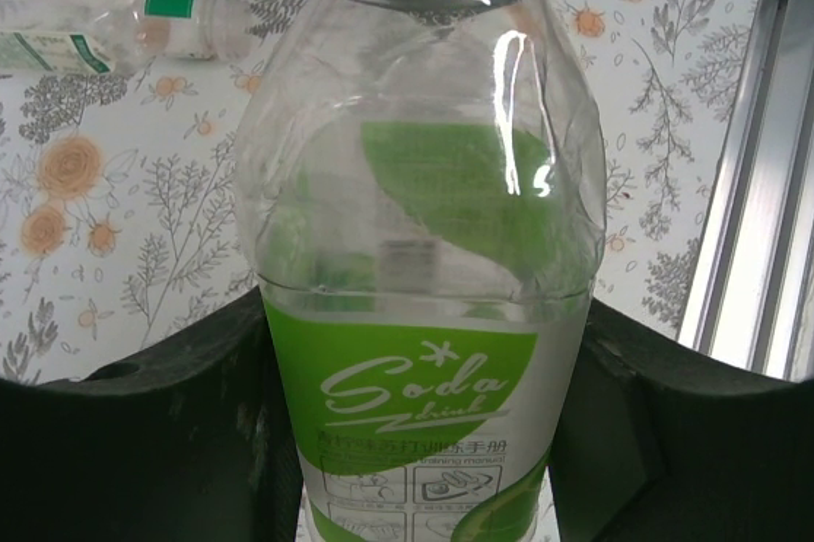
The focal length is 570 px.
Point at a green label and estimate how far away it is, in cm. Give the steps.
Position in the image: (164, 3)
Opposite edges: (146, 2), (193, 5)
Size in the image = sqrt((193 - 146)^2 + (5 - 2)^2) = 47 px
Physical size ≈ 2.8 cm
Depth = focal length * physical size / size in the image = 570 * 2.8 / 47 = 34.0 cm
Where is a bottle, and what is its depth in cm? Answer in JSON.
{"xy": [47, 13], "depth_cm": 32.7}
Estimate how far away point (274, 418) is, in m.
0.097
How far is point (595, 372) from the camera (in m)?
0.083
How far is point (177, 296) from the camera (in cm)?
33.4
